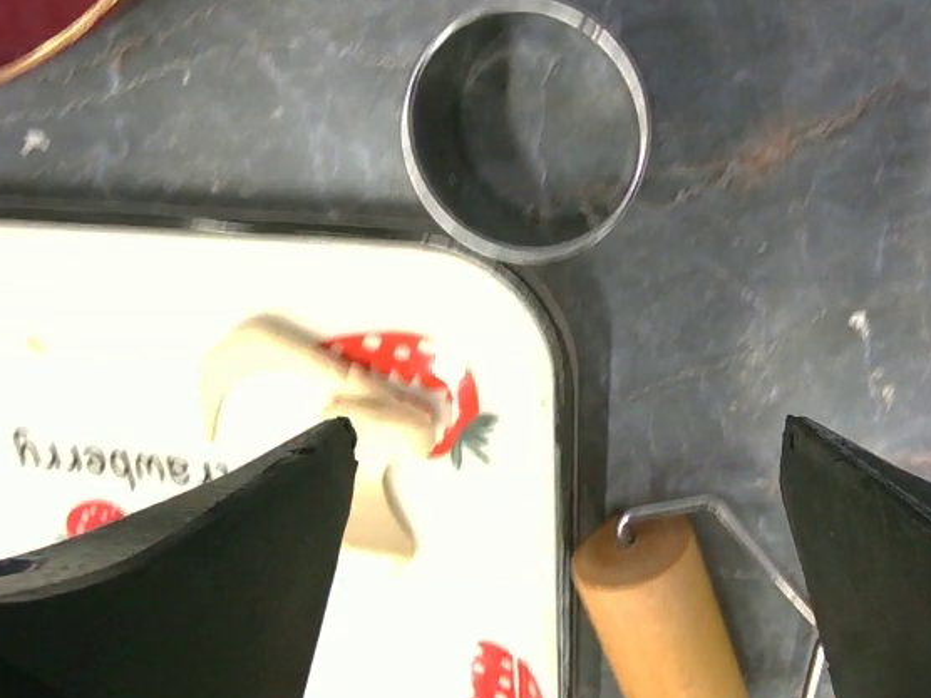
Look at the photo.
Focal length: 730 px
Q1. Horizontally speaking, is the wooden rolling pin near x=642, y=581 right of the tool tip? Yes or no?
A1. Yes.

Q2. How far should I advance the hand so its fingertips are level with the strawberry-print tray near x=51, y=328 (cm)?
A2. 8.9 centimetres.

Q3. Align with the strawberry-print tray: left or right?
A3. Left.

